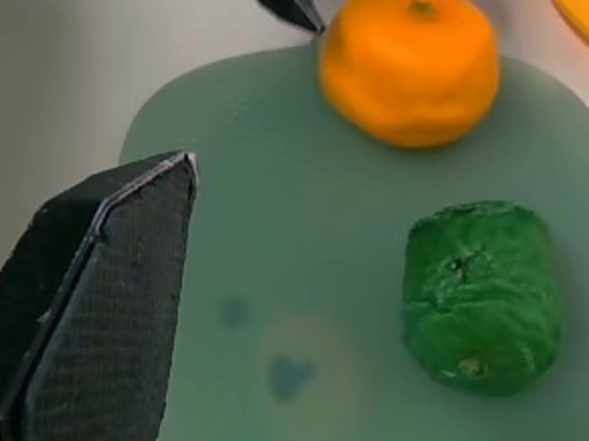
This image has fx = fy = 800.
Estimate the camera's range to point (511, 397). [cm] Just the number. 27.9
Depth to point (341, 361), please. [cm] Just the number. 28.4
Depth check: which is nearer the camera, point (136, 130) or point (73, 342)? point (73, 342)
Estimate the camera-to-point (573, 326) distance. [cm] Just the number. 29.4
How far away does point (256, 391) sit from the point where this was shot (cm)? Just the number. 27.6
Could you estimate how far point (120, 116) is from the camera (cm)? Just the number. 34.2
